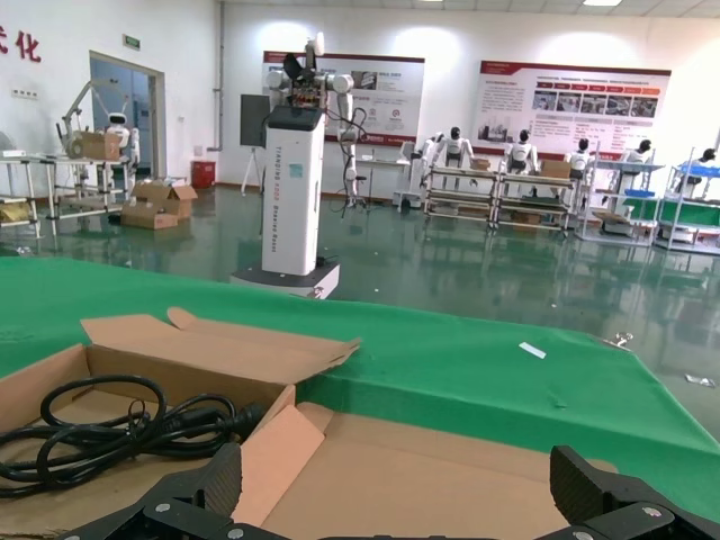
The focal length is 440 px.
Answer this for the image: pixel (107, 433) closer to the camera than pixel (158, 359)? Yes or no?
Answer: Yes.
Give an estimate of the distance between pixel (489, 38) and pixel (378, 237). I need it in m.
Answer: 3.41
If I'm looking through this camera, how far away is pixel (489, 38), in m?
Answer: 5.99
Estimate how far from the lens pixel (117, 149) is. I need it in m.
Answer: 4.76
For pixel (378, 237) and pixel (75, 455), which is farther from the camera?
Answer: pixel (378, 237)
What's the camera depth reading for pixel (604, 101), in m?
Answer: 5.91
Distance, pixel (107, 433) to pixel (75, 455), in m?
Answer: 0.03
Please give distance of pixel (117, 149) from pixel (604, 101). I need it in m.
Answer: 6.13
